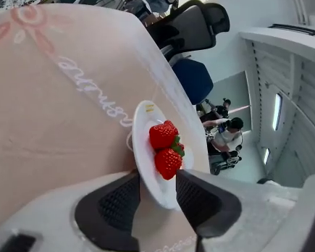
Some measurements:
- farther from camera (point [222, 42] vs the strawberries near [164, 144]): Point [222, 42]
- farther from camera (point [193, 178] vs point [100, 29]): Point [100, 29]
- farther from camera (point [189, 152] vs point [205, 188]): Point [189, 152]
